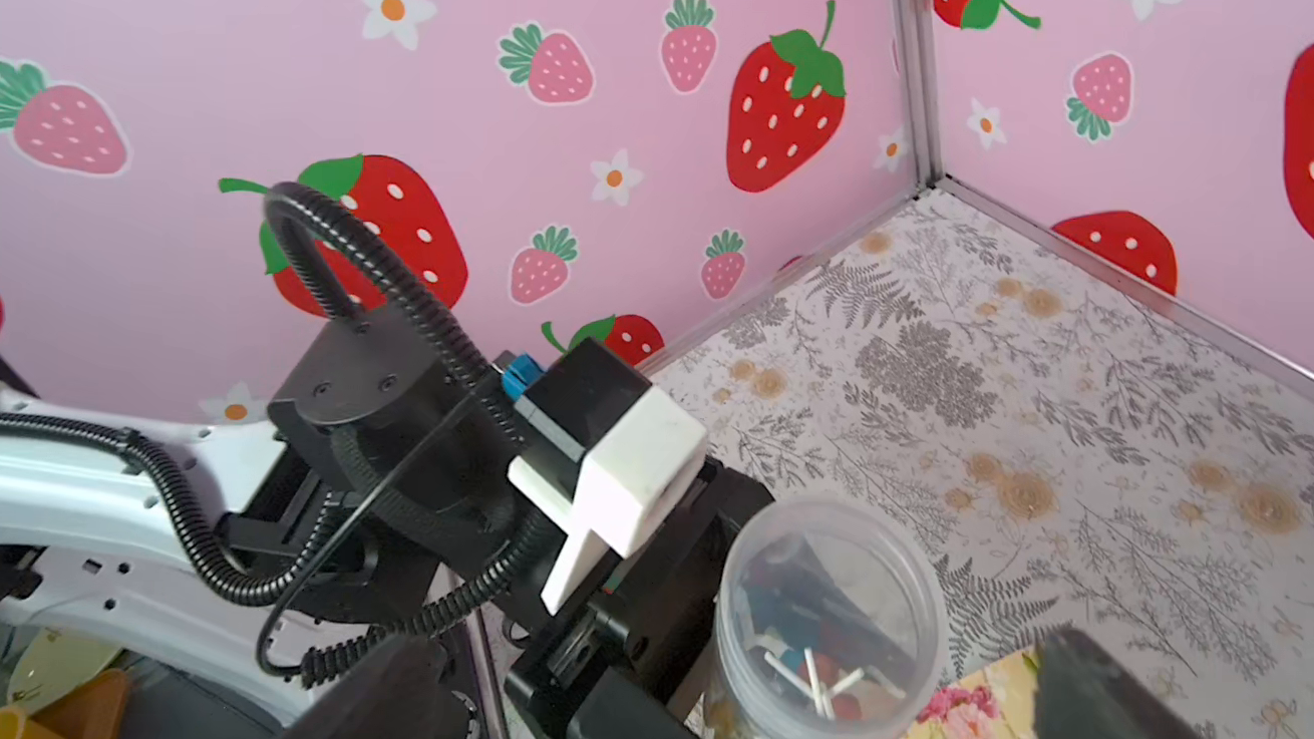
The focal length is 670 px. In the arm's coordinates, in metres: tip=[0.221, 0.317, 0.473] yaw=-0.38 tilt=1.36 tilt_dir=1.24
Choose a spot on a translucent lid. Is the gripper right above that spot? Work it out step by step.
Translucent lid: pixel (796, 646)
Spot straight below the gripper: below the image
Error right in the image ≈ -0.004 m
Error up in the image ≈ 0.043 m
Image right, in the arm's axes = (cos(yaw), sin(yaw)) = (cos(-0.38), sin(-0.38)) = (0.929, -0.371)
Image up, in the arm's axes = (-sin(yaw), cos(yaw)) = (0.371, 0.929)
Move = error right × image right + error up × image up = -0.004 × (0.929, -0.371) + 0.043 × (0.371, 0.929) = (0.012, 0.041) m
Goal = tip + move = (0.221, 0.317) + (0.012, 0.041) = (0.233, 0.358) m
Length of the move = √(0.012² + 0.041²) = 0.043 m
Lined up (within 0.02 m)? 0.043 ≥ 0.02, so no
